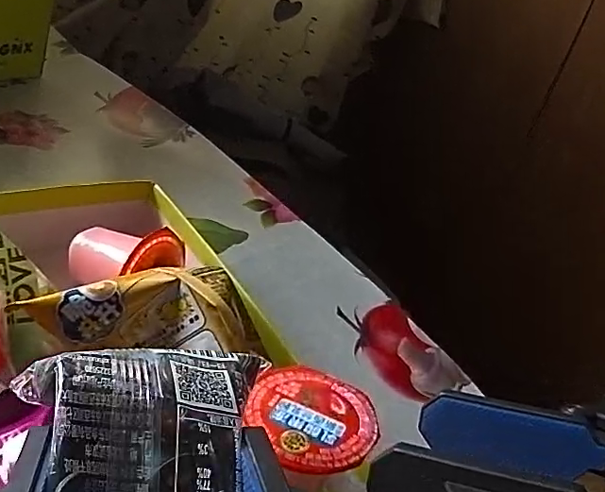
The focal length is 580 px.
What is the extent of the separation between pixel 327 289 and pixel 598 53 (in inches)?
27.46

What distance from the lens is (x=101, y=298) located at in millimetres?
176

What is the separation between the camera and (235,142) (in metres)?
0.725

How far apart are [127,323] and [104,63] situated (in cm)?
62.5

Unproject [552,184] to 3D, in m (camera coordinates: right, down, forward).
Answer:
(0.399, -0.100, 0.853)

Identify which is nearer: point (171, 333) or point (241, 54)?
point (171, 333)

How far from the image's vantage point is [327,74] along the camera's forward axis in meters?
0.923

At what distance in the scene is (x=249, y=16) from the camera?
80.5 cm

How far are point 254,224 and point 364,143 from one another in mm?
710

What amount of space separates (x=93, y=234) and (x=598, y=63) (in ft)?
2.657

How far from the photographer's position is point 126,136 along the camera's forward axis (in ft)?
1.264

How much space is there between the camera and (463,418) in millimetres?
167

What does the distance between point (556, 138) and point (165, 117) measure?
659 mm

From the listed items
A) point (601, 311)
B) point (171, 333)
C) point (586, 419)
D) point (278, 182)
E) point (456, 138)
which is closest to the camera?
point (586, 419)

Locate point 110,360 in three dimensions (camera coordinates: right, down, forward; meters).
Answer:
(-0.038, 0.023, 0.110)

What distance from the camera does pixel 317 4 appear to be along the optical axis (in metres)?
0.825

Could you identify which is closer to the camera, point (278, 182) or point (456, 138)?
point (278, 182)

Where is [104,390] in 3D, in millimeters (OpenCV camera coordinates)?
(-38, 28, 105)

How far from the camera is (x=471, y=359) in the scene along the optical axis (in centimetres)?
99.6

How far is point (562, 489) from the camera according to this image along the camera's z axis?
0.112 meters

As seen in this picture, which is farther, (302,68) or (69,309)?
(302,68)

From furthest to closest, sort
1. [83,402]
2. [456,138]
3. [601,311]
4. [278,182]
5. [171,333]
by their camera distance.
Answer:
[456,138], [601,311], [278,182], [171,333], [83,402]

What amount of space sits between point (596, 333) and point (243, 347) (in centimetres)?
82.7
